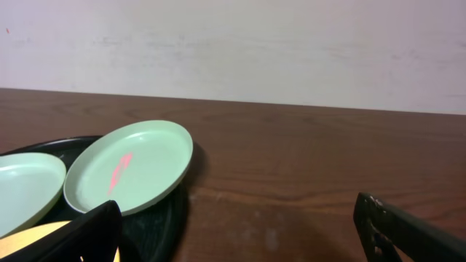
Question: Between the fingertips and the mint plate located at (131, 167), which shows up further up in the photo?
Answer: the mint plate located at (131, 167)

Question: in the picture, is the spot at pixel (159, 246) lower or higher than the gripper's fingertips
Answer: lower

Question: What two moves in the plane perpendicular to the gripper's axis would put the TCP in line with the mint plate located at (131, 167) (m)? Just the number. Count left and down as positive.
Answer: 0.156, 0.133

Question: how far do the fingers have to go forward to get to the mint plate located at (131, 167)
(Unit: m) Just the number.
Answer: 0.235

